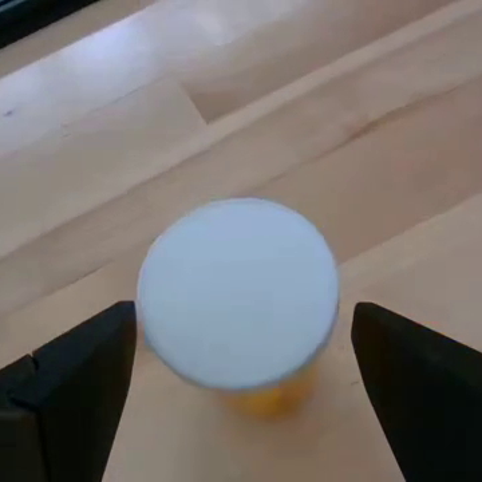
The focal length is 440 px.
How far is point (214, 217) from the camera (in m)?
0.10
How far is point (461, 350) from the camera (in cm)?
7.6
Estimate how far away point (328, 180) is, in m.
0.18
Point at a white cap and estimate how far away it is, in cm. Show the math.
Location: (238, 279)
Opposite edges: (237, 200), (237, 388)
Size in pixels = 388 − 200 = 188 px
Real size ≈ 4.2 cm
Distance = focal length × real size / size in pixels = 440 × 4.2 / 188 = 9.8 cm
